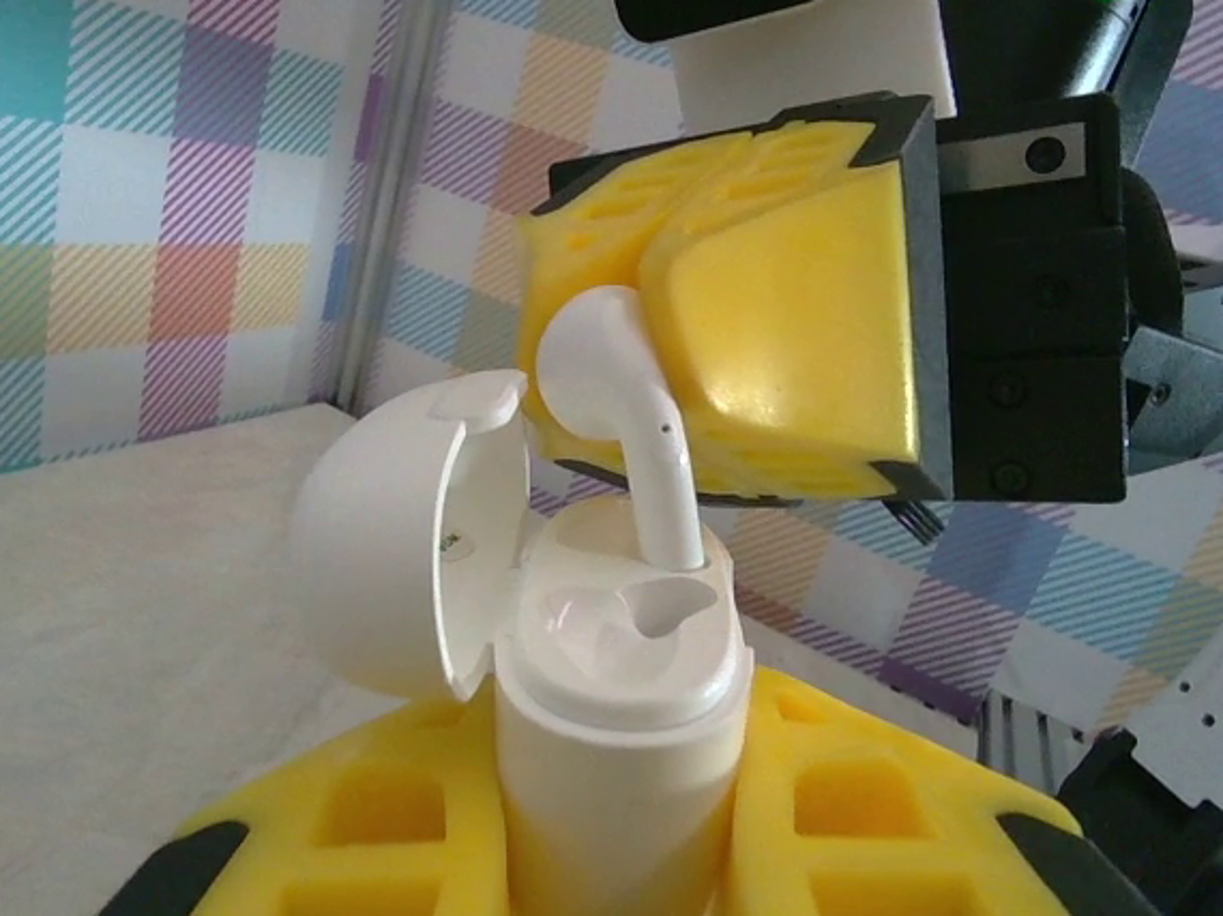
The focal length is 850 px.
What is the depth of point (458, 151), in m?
0.880
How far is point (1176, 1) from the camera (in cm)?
21.8
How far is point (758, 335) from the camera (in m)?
0.084
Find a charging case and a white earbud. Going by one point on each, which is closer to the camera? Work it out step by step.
Charging case: pixel (621, 749), depth ≈ 5.8 cm
White earbud: pixel (608, 380), depth ≈ 8.1 cm
Depths: 5.8 < 8.1
Answer: charging case
